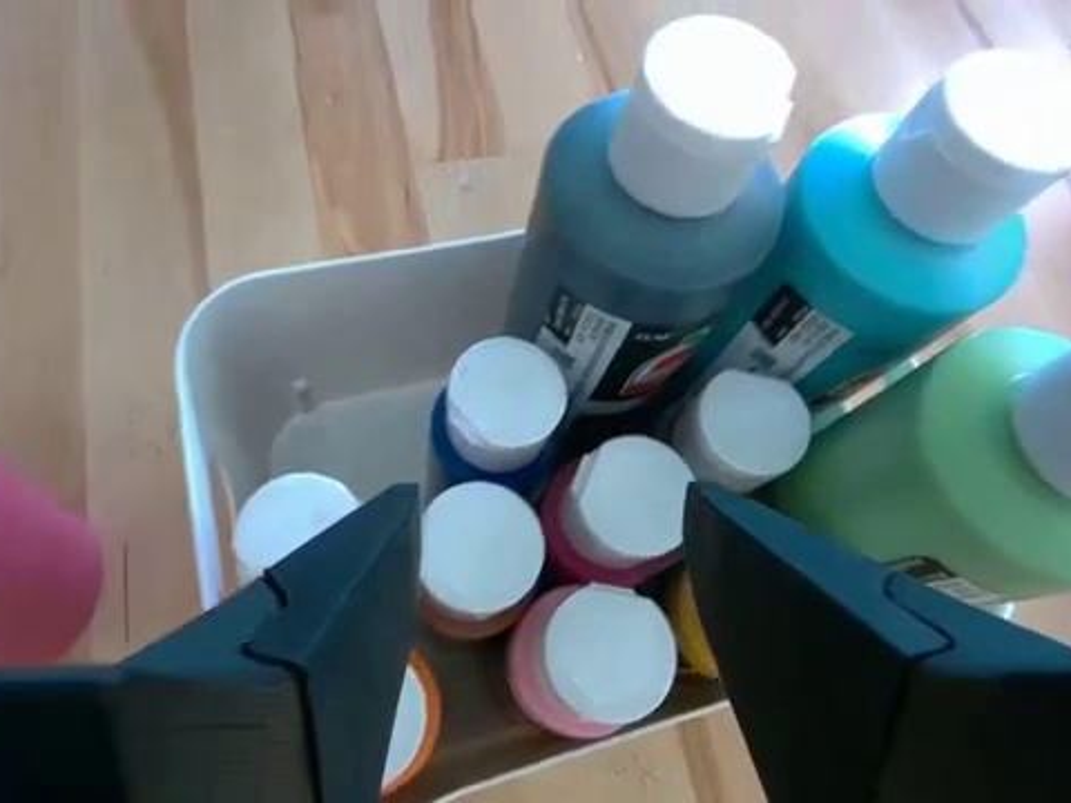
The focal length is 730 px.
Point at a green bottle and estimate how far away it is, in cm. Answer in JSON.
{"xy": [1007, 482], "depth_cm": 12.5}
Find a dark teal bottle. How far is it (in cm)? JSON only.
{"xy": [650, 246], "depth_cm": 13.7}
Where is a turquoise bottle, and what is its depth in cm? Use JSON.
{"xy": [898, 246], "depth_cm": 14.1}
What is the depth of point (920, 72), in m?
0.366
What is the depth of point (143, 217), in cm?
28.5
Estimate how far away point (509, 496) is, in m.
0.154
